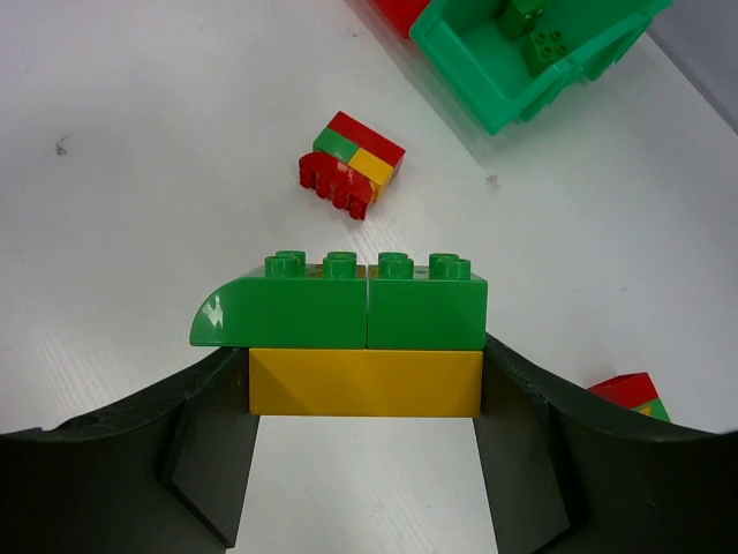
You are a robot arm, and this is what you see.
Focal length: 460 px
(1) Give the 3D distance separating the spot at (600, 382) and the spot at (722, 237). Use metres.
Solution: 0.191
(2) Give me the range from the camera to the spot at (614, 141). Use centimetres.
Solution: 42.4
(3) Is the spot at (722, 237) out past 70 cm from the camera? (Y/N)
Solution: N.
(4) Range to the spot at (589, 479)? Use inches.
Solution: 2.5
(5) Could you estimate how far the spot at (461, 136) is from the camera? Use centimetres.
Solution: 40.5
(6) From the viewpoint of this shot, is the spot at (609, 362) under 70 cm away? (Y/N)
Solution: Y.
